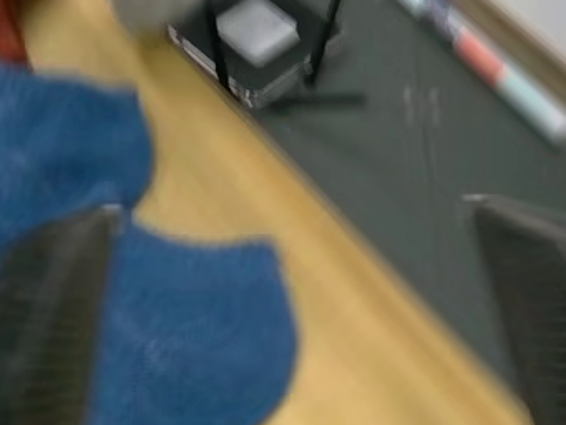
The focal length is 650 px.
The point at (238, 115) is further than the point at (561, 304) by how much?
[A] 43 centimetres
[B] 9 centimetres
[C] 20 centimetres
[C]
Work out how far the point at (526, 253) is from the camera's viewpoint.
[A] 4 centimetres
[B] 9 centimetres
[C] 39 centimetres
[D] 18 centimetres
[B]
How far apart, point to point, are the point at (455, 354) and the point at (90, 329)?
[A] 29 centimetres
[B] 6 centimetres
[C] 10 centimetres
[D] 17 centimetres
[D]
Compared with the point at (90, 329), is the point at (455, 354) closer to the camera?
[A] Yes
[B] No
[B]
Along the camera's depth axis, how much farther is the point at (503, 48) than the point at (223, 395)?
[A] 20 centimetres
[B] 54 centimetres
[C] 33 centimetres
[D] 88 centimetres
[D]
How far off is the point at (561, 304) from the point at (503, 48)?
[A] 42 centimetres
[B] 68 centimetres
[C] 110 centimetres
[C]
